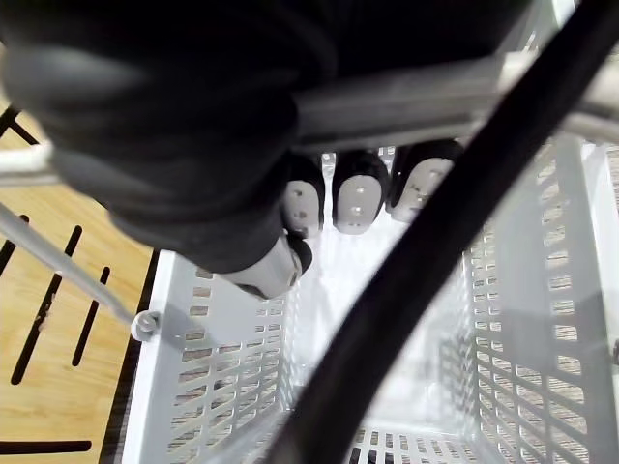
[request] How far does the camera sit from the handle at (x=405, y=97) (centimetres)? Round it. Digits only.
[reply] 6
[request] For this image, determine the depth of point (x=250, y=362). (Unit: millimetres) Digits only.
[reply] 272
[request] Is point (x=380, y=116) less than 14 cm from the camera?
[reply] yes
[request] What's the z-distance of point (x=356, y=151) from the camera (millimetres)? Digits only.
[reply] 79
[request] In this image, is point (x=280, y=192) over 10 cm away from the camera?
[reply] no
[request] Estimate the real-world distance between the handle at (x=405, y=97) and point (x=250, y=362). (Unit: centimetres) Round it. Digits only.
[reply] 26
